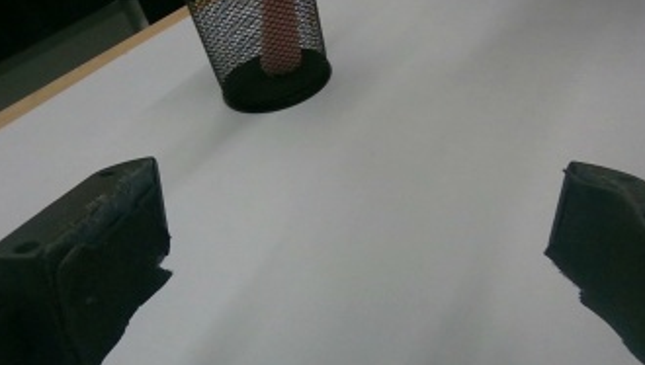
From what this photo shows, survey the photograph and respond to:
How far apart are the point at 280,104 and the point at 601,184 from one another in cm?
23.5

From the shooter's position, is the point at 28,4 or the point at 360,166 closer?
the point at 360,166

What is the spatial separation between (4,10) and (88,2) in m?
0.289

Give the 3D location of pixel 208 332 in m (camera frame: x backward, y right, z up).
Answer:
(-0.171, -0.047, -0.061)

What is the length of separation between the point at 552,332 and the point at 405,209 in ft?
0.263

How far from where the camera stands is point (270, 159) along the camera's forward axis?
0.253 meters

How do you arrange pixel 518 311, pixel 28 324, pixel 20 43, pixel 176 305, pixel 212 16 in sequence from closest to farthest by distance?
pixel 28 324
pixel 518 311
pixel 176 305
pixel 212 16
pixel 20 43

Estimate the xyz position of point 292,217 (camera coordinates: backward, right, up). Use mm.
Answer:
(-212, -15, -18)

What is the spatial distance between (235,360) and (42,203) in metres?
0.188

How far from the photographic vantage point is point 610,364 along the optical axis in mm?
131

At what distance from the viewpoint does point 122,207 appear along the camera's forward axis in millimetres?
81

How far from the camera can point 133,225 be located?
8.3 cm

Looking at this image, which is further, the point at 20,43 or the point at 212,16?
the point at 20,43

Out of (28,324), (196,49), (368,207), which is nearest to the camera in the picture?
(28,324)

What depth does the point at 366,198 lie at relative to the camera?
212 mm

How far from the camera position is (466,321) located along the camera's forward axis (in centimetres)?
15.2

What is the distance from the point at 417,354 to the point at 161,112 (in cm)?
26.7

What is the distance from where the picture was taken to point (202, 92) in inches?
13.39

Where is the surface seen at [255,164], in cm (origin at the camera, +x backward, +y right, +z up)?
(-25.2, -4.0, 1.0)

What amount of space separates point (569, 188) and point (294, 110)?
0.224 m

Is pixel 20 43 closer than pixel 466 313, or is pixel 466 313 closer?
pixel 466 313

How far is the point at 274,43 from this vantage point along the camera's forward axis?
284 mm

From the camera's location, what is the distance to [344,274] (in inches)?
7.06
